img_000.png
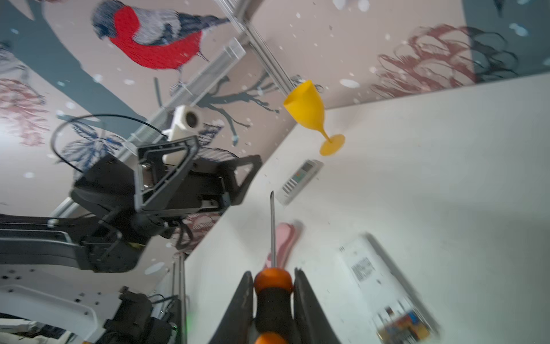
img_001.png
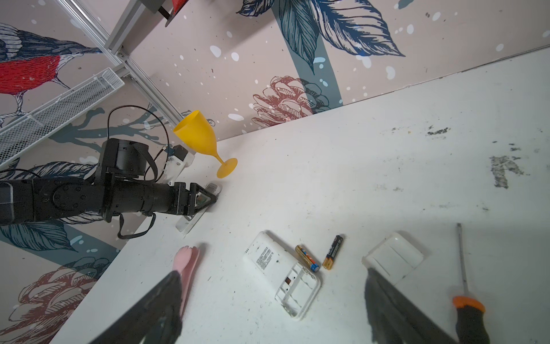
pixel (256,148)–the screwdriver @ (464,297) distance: 485 mm
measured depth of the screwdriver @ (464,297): 165 mm
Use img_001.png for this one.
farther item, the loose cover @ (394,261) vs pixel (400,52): pixel (400,52)
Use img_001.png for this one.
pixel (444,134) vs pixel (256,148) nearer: pixel (444,134)
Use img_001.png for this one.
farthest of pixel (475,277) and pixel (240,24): pixel (240,24)
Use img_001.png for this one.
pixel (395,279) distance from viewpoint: 206 mm
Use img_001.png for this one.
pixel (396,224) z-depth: 241 mm
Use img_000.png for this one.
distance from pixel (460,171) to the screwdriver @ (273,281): 323 mm
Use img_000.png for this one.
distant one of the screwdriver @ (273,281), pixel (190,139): pixel (190,139)
